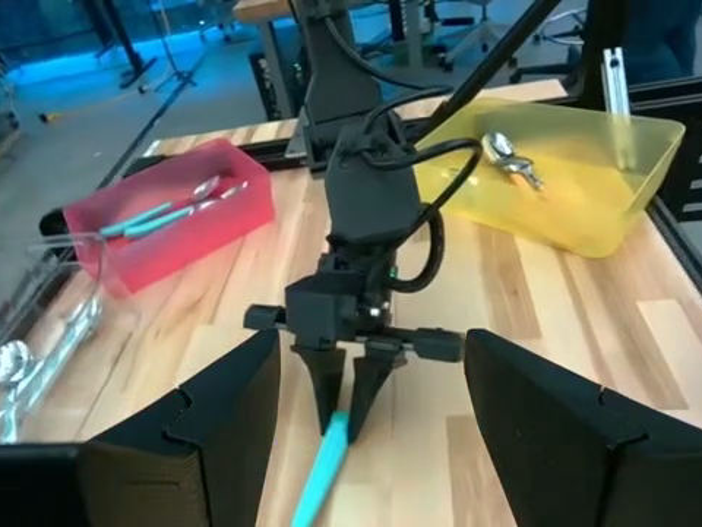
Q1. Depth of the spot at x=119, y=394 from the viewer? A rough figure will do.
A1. It's about 0.46 m away.

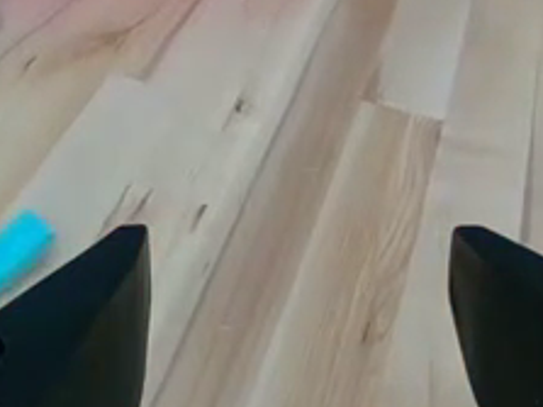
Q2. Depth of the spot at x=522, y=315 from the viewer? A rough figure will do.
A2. It's about 0.09 m away.

